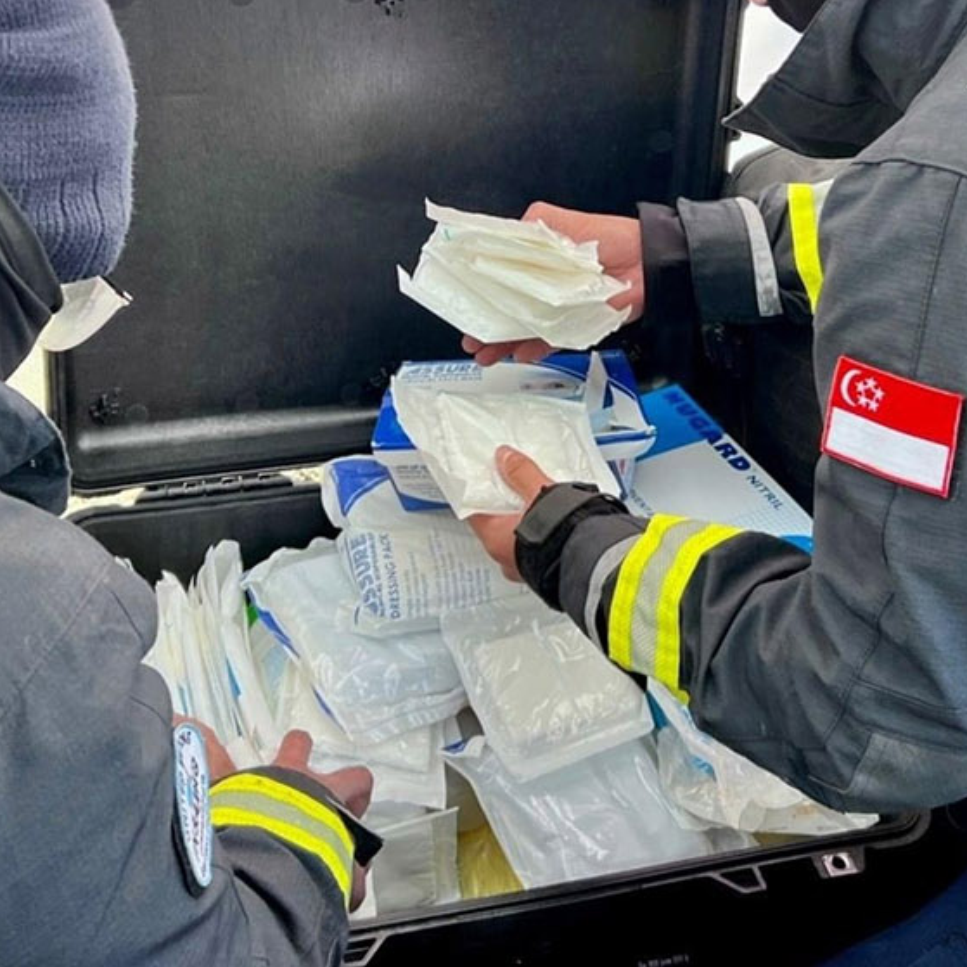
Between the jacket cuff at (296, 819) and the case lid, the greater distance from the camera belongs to the case lid.
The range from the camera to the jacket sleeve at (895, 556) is 0.9 meters.
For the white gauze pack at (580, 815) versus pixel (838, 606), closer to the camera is pixel (838, 606).
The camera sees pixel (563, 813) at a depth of 1.2 meters.
